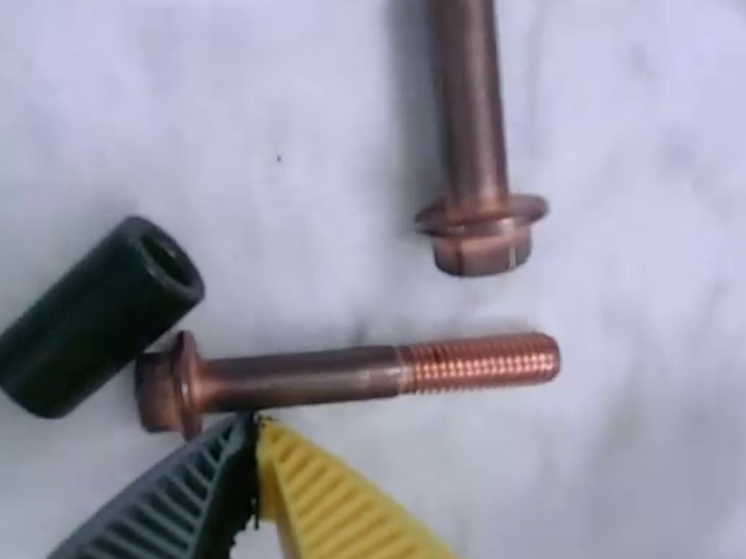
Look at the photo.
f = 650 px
- Ignore everything else; how wide is the loose sleeve located at (95, 318) (inches)? Format: JSON
- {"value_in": 0.7}
- The loose sleeve located at (95, 318) — how long is it (inches)? Format: JSON
- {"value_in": 1.5}
- Estimate depth: the loose sleeve located at (95, 318). Give it in inches. Format: JSON
- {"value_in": 4.2}
